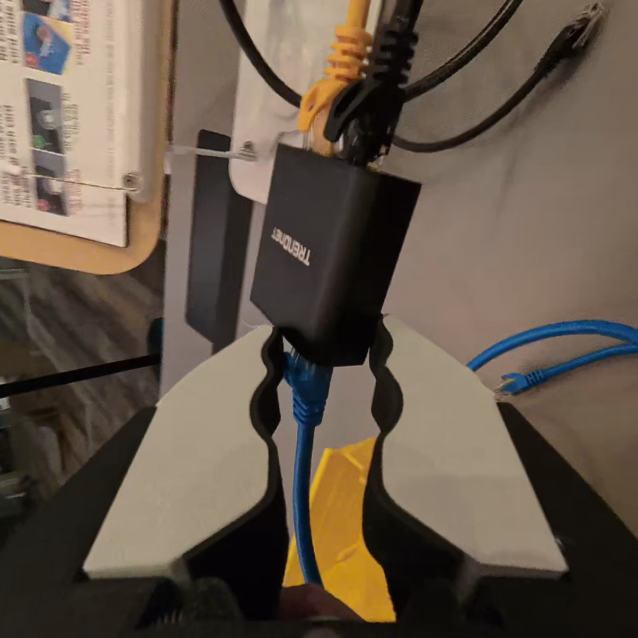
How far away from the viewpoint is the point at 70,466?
3.695 metres

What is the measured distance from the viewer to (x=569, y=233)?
0.909ft

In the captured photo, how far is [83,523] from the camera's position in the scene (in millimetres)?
66

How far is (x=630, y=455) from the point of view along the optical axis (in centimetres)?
26.3

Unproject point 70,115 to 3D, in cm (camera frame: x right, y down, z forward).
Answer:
(-16.2, -13.0, 29.8)

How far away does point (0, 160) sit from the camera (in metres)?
0.310

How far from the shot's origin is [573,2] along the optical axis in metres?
0.266

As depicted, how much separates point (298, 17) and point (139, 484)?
0.443 m

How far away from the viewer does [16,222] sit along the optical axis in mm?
327

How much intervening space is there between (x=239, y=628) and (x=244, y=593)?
50mm

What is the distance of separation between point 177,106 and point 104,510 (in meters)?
0.596

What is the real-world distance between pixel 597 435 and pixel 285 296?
0.260 m

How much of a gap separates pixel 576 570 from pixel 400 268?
322 millimetres

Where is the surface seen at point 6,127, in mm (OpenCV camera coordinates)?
(-207, -124, 302)

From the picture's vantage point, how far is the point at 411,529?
6.4 cm

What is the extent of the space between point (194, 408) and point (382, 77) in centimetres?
8.6

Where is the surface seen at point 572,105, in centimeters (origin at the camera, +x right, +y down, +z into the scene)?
(15.4, -12.7, 27.1)

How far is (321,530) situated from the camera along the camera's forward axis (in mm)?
366
